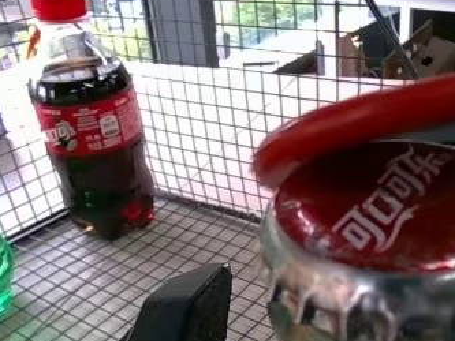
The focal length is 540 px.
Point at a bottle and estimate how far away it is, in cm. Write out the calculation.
Location: (82, 97)
Opposite edges: (40, 125), (135, 95)
Apparent size = sqrt((135 - 40)**2 + (125 - 95)**2) = 100 px
Actual size ~ 5.7 cm
Depth = focal length * actual size / apparent size = 540 * 5.7 / 100 = 30.8 cm
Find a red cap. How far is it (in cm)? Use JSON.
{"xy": [55, 3], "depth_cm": 29.8}
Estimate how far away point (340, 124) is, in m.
0.07
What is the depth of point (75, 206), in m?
0.35
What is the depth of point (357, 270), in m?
0.06
